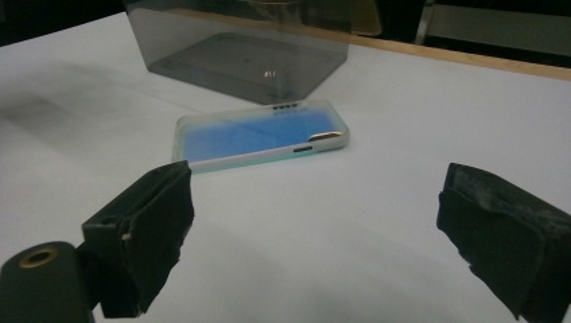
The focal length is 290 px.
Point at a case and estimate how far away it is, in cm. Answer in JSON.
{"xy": [260, 136], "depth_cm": 26.3}
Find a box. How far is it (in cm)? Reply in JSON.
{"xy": [243, 46], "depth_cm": 26.9}
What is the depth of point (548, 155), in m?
0.232
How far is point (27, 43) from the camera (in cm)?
47.2
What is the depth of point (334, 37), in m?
0.330
